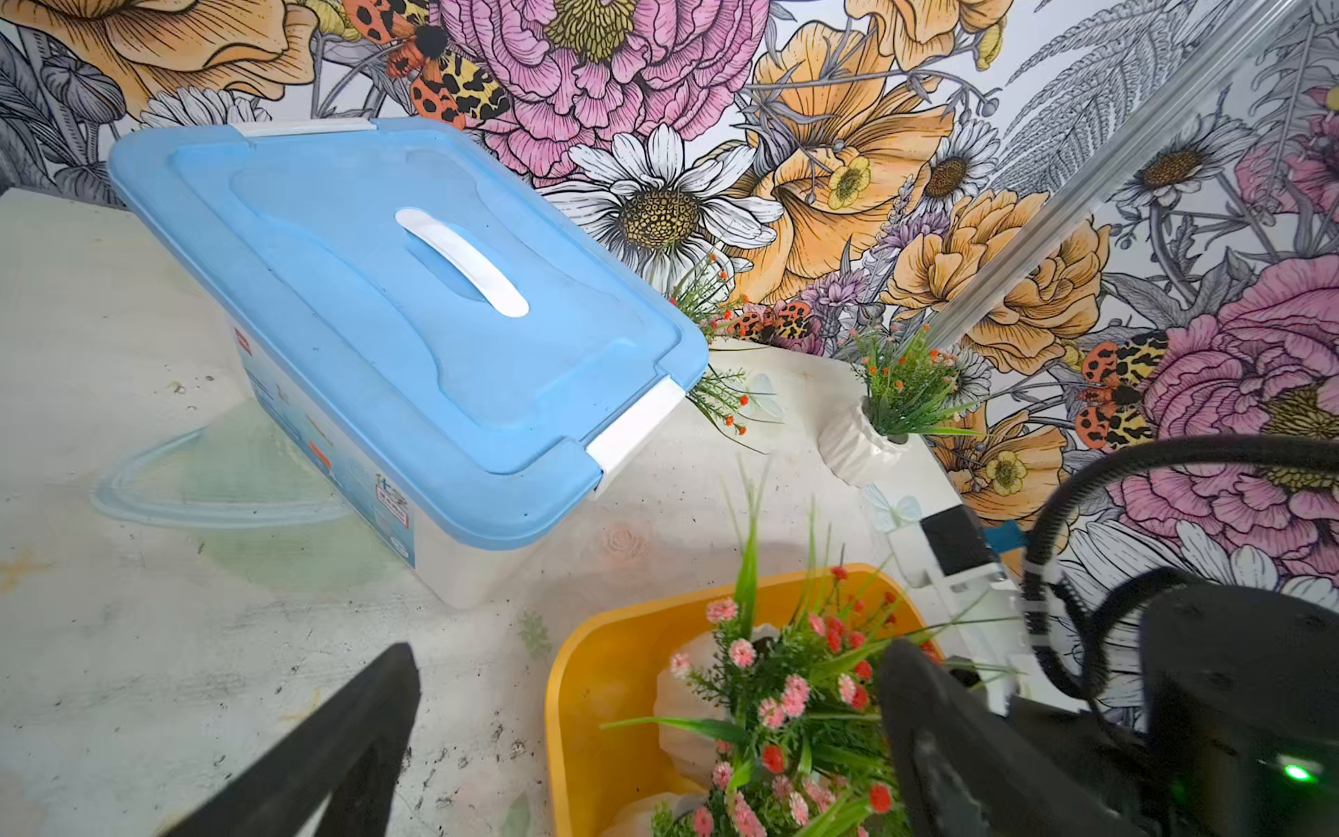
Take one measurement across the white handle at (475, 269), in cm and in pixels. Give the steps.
Actual size ≈ 11.5 cm
Edges: (406, 208), (526, 314)
Size in the image = √((526 - 406)² + (314 - 208)²) = 160 px
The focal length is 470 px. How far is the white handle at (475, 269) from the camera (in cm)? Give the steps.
Depth = focal length × actual size / size in the image = 470 × 11.5 / 160 = 33.8 cm
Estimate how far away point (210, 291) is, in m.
0.24
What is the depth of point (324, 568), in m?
0.33
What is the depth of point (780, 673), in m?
0.23
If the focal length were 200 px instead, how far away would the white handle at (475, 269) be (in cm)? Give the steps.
Depth = focal length × actual size / size in the image = 200 × 11.5 / 160 = 14.4 cm
